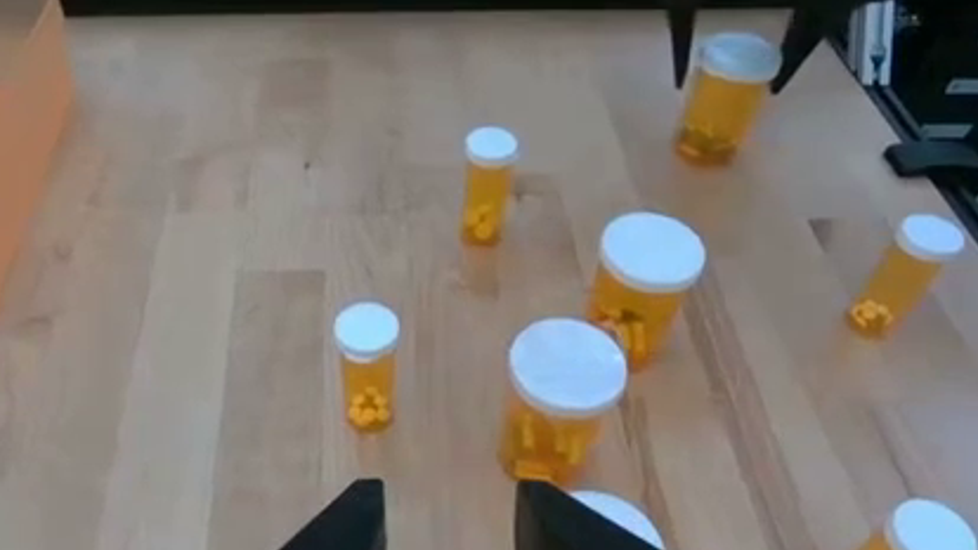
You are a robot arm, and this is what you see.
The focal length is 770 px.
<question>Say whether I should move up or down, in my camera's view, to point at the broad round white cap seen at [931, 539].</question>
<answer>Down</answer>
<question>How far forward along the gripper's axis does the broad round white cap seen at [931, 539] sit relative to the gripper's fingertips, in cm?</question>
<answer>Around 12.5 centimetres</answer>
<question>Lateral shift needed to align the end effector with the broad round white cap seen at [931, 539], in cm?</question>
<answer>17.3 centimetres right</answer>
